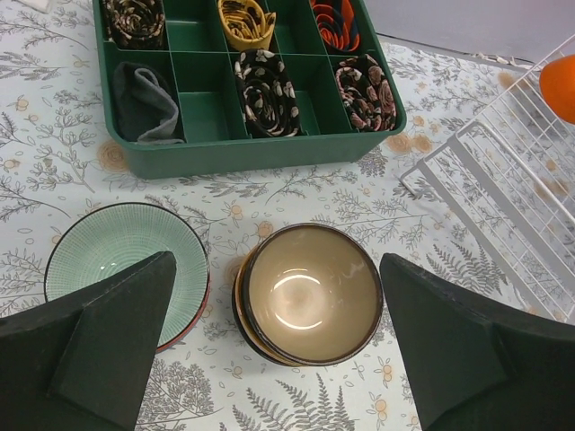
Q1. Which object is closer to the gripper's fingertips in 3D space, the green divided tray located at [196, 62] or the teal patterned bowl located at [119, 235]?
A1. The teal patterned bowl.

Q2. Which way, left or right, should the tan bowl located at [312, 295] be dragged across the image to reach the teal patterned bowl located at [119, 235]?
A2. Left.

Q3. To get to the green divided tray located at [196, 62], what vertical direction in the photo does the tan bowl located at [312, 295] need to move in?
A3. Up.

